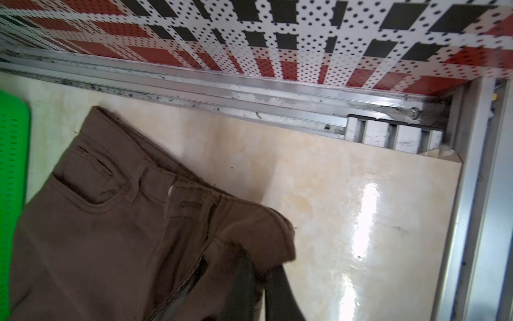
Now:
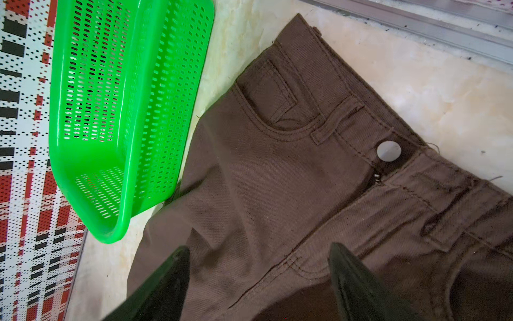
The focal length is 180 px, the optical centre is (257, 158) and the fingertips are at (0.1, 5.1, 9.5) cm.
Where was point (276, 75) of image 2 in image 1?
[89, 157]
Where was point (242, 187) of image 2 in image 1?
[71, 276]
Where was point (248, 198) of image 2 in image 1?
[82, 286]
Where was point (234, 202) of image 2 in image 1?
[70, 298]
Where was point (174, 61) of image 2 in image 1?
out of view
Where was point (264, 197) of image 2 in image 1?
[96, 277]
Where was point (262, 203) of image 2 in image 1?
[96, 286]
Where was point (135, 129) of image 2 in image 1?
out of view
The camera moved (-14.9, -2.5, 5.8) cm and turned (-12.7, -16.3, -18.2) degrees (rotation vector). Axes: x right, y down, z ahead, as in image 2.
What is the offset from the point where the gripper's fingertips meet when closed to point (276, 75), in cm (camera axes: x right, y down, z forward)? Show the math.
Same point in image 1: (89, 157)
Lens distortion: small
With the camera's turn undone = (89, 157) rotated by (12.7, 16.3, 18.2) degrees = (173, 82)
Parallax in x = 173 − 276 = -103 px
Pixels from centre = 173 − 257 = -84 px
Depth = (focal length × move right − pixels from centre × move ahead) / parallax = (180 × (-14.9) − (-84) × 5.8) / (-103) = (-2682 − (-487.2)) / (-103) = -2194.8 / (-103) = 21.3 cm
Right of the camera ≈ 2.3 cm
Down from the camera ≈ -9.1 cm
Offset = (right, down, depth) − fingertips = (2.3, -9.1, 21.3) − (0.1, 5.1, 9.5) = (2.2, -14.2, 11.8) cm
Between the fingers? no
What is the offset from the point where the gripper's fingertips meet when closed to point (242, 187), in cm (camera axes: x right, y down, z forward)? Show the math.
Same point in image 1: (71, 276)
Lens distortion: small
With the camera's turn undone = (71, 276) rotated by (12.7, 16.3, 18.2) degrees = (149, 170)
Parallax in x = 149 − 242 = -93 px
Pixels from centre = 149 − 257 = -108 px
Depth = (focal length × move right − pixels from centre × move ahead) / parallax = (180 × (-14.9) − (-108) × 5.8) / (-93) = (-2682 − (-626.4)) / (-93) = -2055.6 / (-93) = 22.1 cm
Right of the camera = (x − centre x) × depth / focal length = (242 − 257) × 22.1 / 180 = -1.8 cm
Down from the camera = (y − centre y) × depth / focal length = (187 − 158) × 22.1 / 180 = 3.6 cm
Offset = (right, down, depth) − fingertips = (-1.8, 3.6, 22.1) − (0.1, 5.1, 9.5) = (-1.9, -1.5, 12.6) cm
Between the fingers? no
